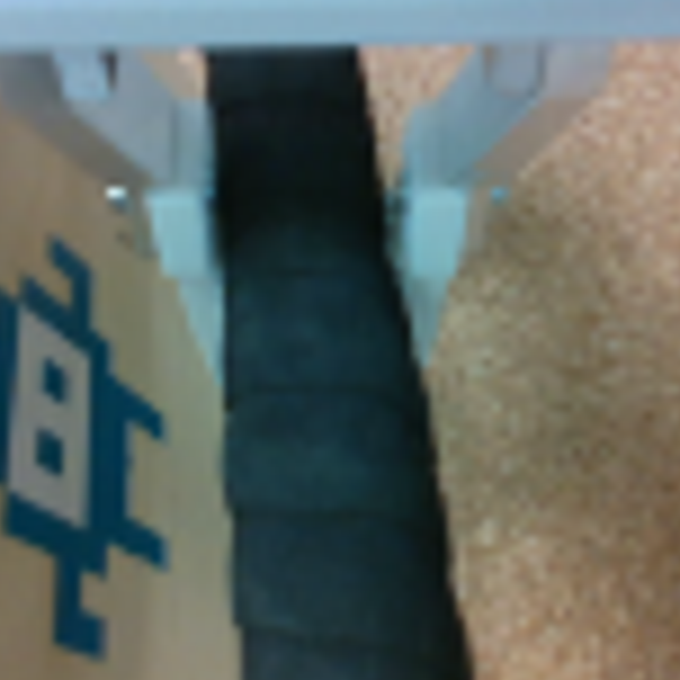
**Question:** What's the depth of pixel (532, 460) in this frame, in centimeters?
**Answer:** approx. 27.6 cm

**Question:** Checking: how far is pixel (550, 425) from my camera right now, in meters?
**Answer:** approx. 0.279 m

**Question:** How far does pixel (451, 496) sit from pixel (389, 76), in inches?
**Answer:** approx. 6.7 in

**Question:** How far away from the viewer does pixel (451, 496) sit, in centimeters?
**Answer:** approx. 28.0 cm

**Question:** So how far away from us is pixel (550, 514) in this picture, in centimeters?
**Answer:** approx. 26.7 cm

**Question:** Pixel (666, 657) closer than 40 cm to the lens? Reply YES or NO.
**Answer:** YES

